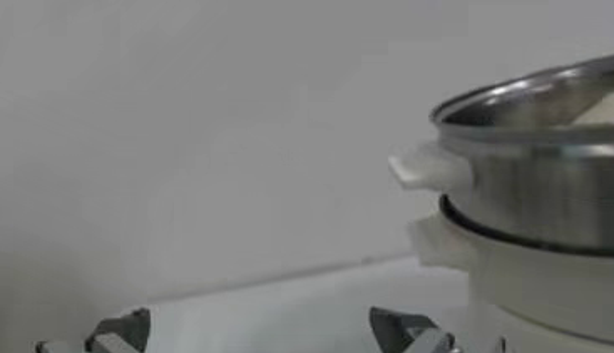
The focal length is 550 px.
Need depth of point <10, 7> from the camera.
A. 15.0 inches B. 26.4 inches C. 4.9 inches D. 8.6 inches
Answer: B
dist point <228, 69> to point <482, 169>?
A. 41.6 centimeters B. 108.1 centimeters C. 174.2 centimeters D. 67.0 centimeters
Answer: A
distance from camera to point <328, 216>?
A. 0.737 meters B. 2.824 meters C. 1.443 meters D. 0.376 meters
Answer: A
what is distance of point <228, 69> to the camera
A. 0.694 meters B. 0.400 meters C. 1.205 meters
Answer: A
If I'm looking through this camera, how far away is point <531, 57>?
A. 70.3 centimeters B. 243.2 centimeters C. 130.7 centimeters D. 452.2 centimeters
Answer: A
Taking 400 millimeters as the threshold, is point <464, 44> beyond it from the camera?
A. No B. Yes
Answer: B
